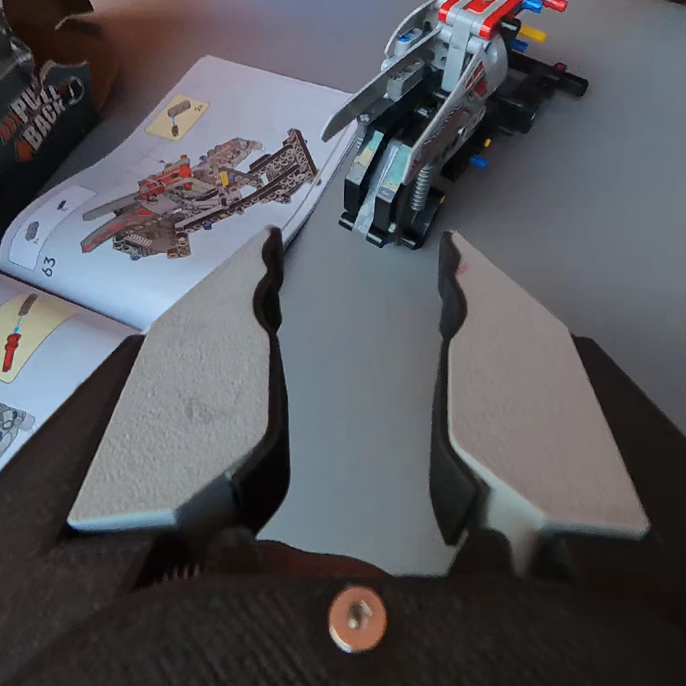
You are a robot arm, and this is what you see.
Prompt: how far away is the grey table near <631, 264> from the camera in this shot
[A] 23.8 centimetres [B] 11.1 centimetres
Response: A

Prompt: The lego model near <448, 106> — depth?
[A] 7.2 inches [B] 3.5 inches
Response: A

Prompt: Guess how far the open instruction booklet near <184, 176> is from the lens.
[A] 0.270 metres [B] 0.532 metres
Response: A

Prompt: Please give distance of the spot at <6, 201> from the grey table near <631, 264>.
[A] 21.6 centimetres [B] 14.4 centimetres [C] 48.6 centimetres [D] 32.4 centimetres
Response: D

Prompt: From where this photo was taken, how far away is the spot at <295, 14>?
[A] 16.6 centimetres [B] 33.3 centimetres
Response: B

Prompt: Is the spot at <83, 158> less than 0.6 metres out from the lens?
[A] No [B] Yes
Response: B

